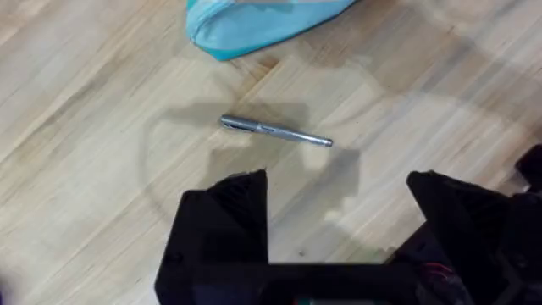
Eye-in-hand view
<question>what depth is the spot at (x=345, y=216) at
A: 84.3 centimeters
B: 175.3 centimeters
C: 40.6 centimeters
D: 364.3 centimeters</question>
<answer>C</answer>
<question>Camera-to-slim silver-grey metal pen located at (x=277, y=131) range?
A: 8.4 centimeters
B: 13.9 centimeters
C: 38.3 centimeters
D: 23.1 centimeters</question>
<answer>C</answer>
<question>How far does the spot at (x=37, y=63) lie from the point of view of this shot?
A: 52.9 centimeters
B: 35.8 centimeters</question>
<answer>B</answer>
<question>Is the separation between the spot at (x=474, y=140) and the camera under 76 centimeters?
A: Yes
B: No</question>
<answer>A</answer>
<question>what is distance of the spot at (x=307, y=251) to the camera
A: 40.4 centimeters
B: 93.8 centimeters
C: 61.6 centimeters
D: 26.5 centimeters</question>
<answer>A</answer>
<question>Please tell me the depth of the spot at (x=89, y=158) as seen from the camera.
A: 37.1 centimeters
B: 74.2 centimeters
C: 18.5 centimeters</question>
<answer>A</answer>
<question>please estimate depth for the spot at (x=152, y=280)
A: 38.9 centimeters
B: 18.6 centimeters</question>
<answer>A</answer>
